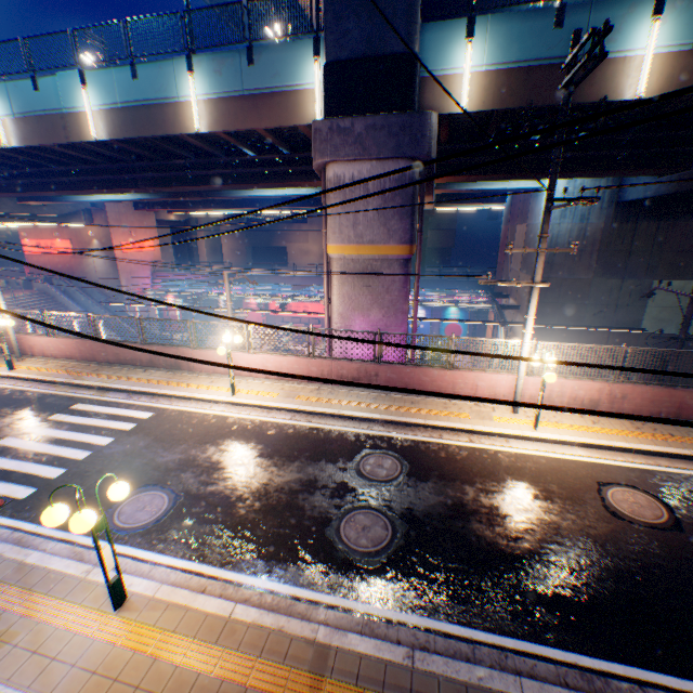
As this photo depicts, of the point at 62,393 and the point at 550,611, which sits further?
the point at 62,393

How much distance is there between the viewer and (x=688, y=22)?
966 cm

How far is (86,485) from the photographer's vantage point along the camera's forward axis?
837cm

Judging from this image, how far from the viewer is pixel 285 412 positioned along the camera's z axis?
11688mm

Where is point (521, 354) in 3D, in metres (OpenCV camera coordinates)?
(5.34, 0.25, 10.58)

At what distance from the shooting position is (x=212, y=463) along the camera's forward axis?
9.12 metres

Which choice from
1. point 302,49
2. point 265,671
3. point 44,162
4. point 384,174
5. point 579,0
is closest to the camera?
point 384,174

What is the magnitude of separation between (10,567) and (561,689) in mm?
8829

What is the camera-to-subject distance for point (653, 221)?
60.2ft

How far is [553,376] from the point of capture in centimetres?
923

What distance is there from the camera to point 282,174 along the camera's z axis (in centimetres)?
1688

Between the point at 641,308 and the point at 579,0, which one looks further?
the point at 579,0

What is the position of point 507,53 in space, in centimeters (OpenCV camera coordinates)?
(501, -912, 1079)

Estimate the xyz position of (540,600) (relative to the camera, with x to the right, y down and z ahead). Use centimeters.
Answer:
(321, 419, 572)

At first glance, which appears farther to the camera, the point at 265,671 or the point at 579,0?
the point at 579,0

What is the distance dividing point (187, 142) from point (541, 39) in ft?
47.0

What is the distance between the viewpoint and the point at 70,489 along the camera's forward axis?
8227mm

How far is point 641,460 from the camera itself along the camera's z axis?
30.1 feet

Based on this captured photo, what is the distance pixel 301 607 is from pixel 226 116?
51.5ft

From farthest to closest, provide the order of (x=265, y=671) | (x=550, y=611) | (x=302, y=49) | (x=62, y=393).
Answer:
(x=62, y=393), (x=302, y=49), (x=550, y=611), (x=265, y=671)

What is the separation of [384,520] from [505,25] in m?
14.5

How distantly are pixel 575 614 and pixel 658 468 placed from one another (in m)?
5.63

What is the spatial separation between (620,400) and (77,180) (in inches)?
1072
